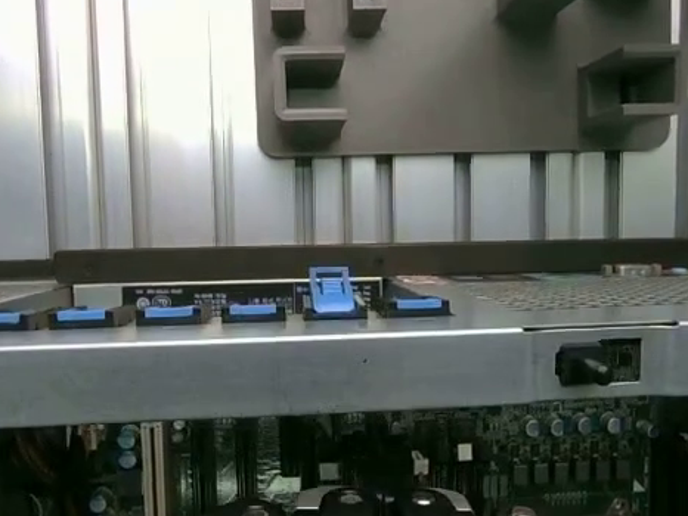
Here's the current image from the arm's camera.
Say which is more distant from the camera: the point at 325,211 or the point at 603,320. The point at 325,211.
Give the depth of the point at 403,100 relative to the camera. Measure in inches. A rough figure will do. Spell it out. Eleven inches.
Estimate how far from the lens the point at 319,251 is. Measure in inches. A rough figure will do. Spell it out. Eleven inches.
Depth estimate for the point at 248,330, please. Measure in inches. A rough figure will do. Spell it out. Five inches.
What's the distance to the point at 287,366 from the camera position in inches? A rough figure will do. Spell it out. Five inches.
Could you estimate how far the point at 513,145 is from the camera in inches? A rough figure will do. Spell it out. Twelve inches.
